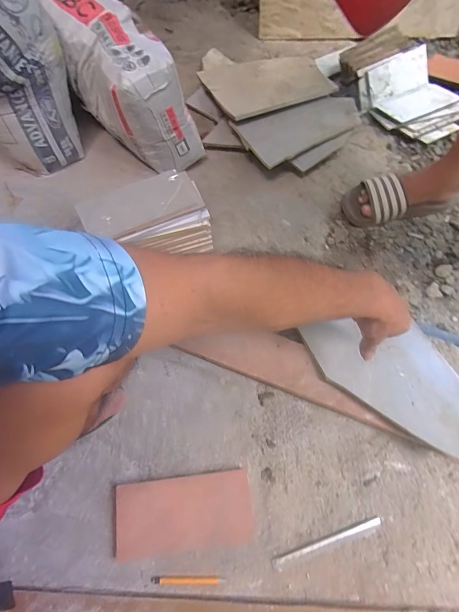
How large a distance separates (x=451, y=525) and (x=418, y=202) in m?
0.632

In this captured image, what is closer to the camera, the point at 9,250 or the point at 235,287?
the point at 9,250

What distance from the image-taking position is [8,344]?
18.2cm

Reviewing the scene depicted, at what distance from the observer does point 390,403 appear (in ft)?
1.929

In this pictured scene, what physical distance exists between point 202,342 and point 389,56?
0.921 m

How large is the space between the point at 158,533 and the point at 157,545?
0.016 m

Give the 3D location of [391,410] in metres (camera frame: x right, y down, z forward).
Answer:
(0.262, 0.169, 0.580)

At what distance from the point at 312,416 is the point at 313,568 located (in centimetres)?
21.7

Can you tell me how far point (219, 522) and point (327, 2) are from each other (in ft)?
4.472

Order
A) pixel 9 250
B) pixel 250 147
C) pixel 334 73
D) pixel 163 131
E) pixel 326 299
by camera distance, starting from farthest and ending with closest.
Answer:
pixel 334 73, pixel 250 147, pixel 163 131, pixel 326 299, pixel 9 250

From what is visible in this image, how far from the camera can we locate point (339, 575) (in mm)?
525

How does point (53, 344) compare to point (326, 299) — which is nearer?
point (53, 344)

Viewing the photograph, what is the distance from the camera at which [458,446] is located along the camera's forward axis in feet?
1.809

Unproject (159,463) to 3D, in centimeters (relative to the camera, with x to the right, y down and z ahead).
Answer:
(-11.3, 25.5, 58.1)

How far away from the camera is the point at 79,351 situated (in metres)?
0.209

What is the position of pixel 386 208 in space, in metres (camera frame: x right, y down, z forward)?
(0.354, -0.219, 0.809)

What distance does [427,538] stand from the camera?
0.544m

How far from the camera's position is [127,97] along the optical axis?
683 mm

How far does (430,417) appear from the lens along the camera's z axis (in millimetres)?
573

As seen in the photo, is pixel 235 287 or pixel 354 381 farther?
pixel 354 381

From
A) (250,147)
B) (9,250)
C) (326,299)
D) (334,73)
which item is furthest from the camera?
(334,73)

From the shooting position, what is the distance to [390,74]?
0.938 m

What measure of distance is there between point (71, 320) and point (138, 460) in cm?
46.0
